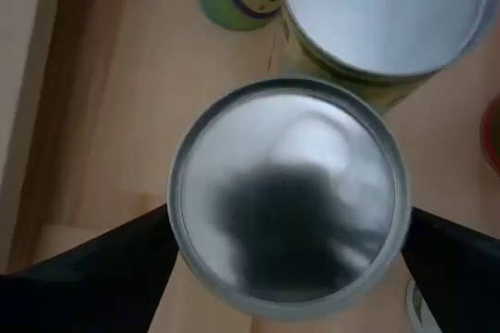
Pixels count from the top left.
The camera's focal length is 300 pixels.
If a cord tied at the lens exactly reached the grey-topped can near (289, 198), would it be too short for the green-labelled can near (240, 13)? Yes.
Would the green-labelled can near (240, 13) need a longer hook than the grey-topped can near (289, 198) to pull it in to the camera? Yes.
